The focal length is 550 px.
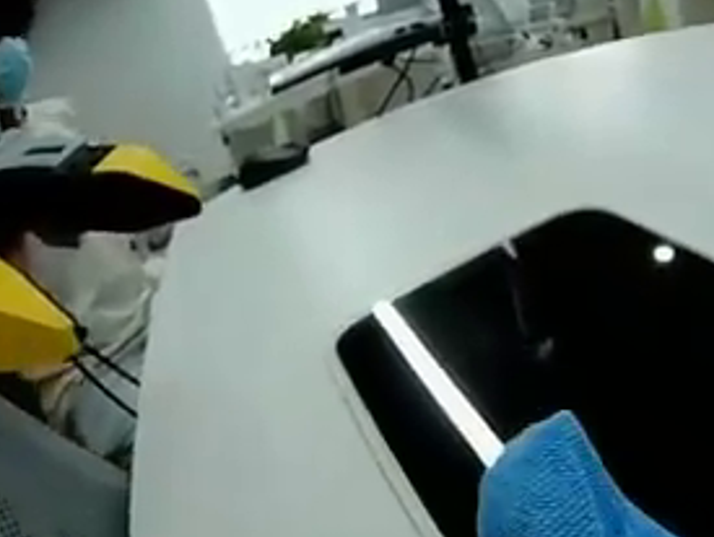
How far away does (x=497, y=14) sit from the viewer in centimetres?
286.8

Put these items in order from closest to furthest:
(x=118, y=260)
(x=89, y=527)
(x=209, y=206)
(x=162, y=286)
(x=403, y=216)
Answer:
(x=89, y=527) < (x=403, y=216) < (x=162, y=286) < (x=209, y=206) < (x=118, y=260)

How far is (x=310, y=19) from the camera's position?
2893 millimetres

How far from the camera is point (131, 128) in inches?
148.29

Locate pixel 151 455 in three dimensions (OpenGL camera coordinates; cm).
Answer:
(-11.7, -9.1, -27.2)

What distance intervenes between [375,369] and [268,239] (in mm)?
257

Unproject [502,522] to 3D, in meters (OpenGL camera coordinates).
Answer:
(0.031, -0.058, -0.112)

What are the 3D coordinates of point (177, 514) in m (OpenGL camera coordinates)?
(-0.088, -0.102, -0.222)

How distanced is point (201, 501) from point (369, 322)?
118mm

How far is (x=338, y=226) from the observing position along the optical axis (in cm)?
42.5

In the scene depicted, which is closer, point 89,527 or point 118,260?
point 89,527

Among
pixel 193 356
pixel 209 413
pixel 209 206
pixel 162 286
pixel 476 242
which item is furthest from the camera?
pixel 209 206

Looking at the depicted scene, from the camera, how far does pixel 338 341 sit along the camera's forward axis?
0.887 feet

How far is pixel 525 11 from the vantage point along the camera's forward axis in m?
3.599

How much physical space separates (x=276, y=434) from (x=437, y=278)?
0.113 meters

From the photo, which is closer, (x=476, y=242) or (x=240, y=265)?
(x=476, y=242)

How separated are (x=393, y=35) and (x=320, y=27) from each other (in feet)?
7.327

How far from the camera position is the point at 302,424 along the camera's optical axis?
235 mm

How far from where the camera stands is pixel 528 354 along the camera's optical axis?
0.667 feet

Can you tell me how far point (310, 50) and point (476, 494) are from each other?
114.47 inches

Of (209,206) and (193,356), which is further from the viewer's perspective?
(209,206)

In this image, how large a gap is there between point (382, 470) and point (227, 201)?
0.553 m

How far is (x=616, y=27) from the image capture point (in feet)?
12.159
